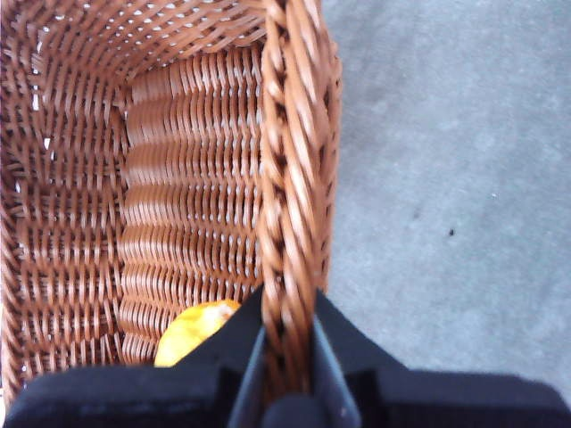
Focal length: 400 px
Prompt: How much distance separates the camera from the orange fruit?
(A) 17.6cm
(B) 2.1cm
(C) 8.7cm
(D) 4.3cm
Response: (A)

